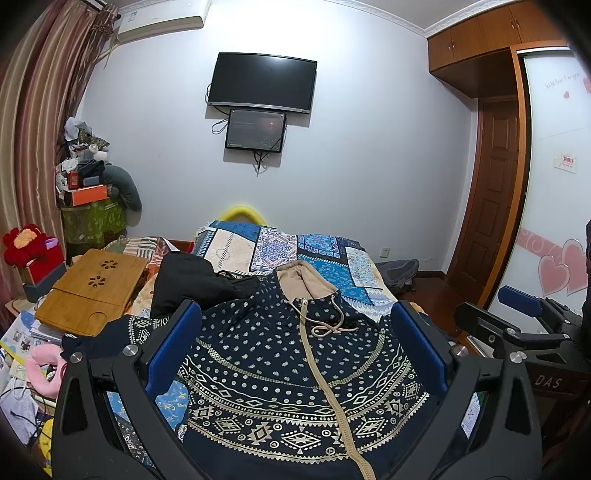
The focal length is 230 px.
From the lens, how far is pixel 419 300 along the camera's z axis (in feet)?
5.496

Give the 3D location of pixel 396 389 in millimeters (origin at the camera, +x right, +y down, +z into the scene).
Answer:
(162, 240, 276)

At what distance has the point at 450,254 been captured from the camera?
6.660 ft

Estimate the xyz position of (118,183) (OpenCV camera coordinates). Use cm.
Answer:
(-124.2, -38.7, 120.7)

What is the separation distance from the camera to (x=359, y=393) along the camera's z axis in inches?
11.17

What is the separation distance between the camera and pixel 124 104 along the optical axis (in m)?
1.176

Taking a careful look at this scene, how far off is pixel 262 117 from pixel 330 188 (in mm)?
723

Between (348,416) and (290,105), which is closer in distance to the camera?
(348,416)

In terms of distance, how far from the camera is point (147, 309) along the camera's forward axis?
0.459 metres

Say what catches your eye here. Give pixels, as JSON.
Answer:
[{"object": "wardrobe door", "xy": [554, 185]}]

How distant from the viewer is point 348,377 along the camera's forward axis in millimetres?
339

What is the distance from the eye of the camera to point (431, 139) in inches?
64.11

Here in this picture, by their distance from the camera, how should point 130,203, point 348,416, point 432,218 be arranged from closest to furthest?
point 348,416
point 130,203
point 432,218

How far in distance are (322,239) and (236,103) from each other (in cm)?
109.1

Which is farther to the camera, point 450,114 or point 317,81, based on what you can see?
point 450,114

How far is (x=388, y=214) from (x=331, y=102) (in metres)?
1.030

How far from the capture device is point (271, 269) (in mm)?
787

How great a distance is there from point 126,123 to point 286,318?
6.058 feet
